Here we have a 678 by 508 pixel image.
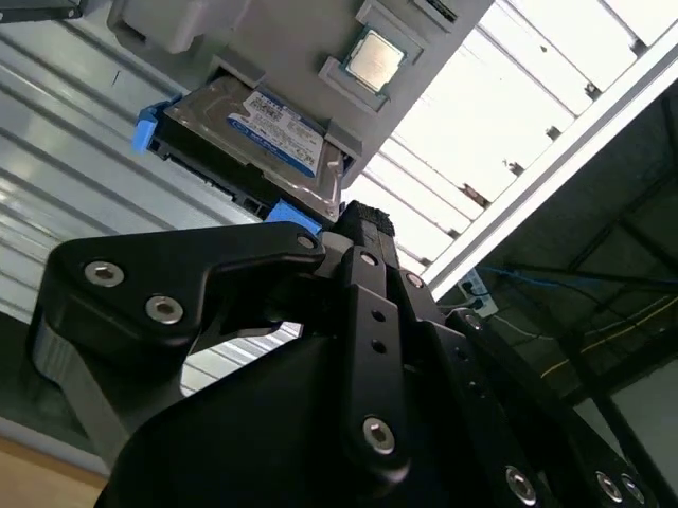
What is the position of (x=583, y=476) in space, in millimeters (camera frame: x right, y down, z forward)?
(48, 45, 82)

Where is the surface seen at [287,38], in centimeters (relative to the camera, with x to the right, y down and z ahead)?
(-3.7, -15.8, 31.0)

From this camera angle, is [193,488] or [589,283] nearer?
[193,488]

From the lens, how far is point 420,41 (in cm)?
29.9

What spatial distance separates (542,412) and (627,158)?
1.357 m

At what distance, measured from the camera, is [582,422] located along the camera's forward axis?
0.099m

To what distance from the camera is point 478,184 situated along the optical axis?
373 mm

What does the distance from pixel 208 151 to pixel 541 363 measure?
1.695 meters

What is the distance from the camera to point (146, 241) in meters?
0.086

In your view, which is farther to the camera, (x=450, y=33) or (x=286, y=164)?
(x=450, y=33)

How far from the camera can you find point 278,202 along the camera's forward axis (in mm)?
217

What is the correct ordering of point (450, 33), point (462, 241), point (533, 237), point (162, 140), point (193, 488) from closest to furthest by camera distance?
point (193, 488) < point (162, 140) < point (450, 33) < point (462, 241) < point (533, 237)

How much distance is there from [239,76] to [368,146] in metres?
0.116

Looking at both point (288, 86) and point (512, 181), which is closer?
point (288, 86)

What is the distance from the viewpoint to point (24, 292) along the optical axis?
1.484 feet

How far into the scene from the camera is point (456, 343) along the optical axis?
0.101 m

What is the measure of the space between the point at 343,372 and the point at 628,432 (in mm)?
1389

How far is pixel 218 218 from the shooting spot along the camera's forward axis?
1.314ft

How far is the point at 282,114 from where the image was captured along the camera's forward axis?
29.9 centimetres

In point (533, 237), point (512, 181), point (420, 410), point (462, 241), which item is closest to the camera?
point (420, 410)

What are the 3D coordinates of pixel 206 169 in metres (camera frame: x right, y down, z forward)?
(-0.066, -0.041, 0.210)

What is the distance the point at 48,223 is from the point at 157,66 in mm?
203

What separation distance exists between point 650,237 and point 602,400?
52.4 centimetres
